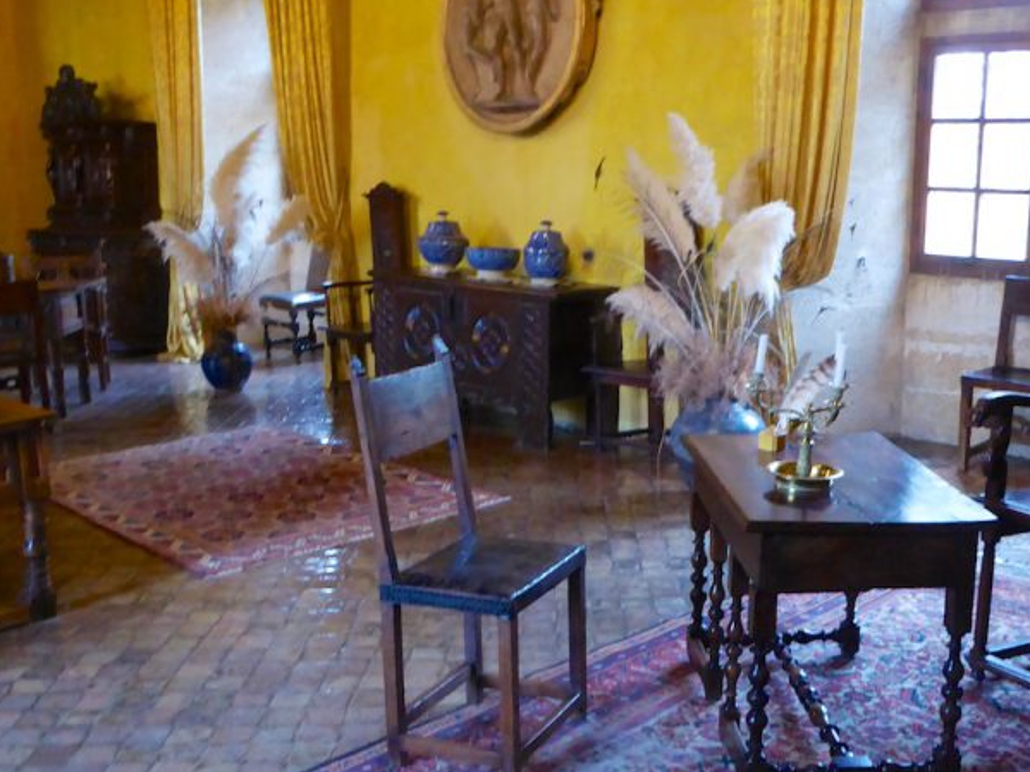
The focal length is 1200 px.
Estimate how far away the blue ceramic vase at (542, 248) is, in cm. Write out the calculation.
Opposite edges: (545, 220), (545, 283)
True size ≈ 32.5 cm
Size in the image = 283 − 220 = 63 px
Depth = focal length × true size / size in the image = 1200 × 32.5 / 63 = 619.0 cm
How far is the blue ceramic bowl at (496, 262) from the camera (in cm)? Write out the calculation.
Opposite edges: (465, 257), (519, 261)
True size ≈ 29.4 cm
Size in the image = √((519 − 465)² + (261 − 257)²) = 54 px
Depth = focal length × true size / size in the image = 1200 × 29.4 / 54 = 653.3 cm
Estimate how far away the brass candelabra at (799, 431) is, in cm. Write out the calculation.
Opposite edges: (824, 359), (815, 501)
True size ≈ 32.5 cm
Size in the image = √((824 − 815)² + (501 − 359)²) = 142 px
Depth = focal length × true size / size in the image = 1200 × 32.5 / 142 = 274.6 cm
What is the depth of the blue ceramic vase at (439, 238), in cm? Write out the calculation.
Opposite edges: (442, 211), (442, 273)
True size ≈ 34.6 cm
Size in the image = 273 − 211 = 62 px
Depth = focal length × true size / size in the image = 1200 × 34.6 / 62 = 669.7 cm
